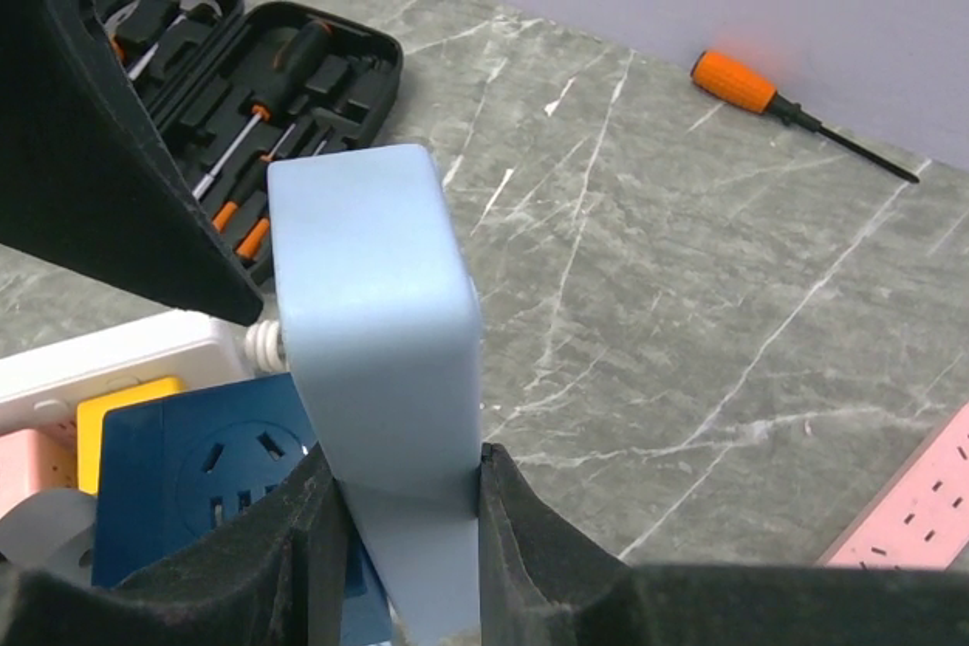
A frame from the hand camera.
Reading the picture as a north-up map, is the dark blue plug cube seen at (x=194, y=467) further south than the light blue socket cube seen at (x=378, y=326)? Yes.
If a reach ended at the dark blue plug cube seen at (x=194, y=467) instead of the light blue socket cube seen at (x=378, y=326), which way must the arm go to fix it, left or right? Right.
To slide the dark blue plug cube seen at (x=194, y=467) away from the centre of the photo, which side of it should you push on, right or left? Right.
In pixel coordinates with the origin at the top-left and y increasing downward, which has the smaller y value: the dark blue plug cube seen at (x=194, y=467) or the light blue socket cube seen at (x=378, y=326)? The light blue socket cube.
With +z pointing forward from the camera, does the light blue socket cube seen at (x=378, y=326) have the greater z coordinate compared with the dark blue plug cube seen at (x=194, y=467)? No.
